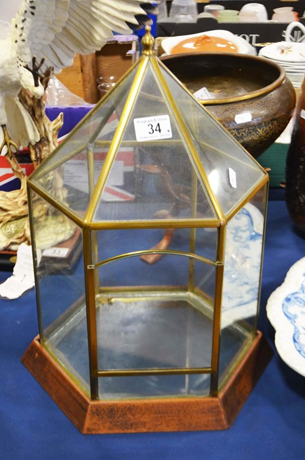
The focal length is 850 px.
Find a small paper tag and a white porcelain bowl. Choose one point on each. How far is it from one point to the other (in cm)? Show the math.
Small paper tag: at (152, 128), depth ≈ 104.6 cm
White porcelain bowl: at (219, 33), depth ≈ 182.3 cm
Difference across the image ≈ 32.9 cm
Depth difference = 182.3 − 104.6 = 77.7 cm
Total distance = √(difference across the image² + depth difference²) = √(32.9² + 77.7²) = 84.4 cm
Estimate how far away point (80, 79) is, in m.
1.987
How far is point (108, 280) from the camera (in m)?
1.275
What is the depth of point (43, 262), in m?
1.188
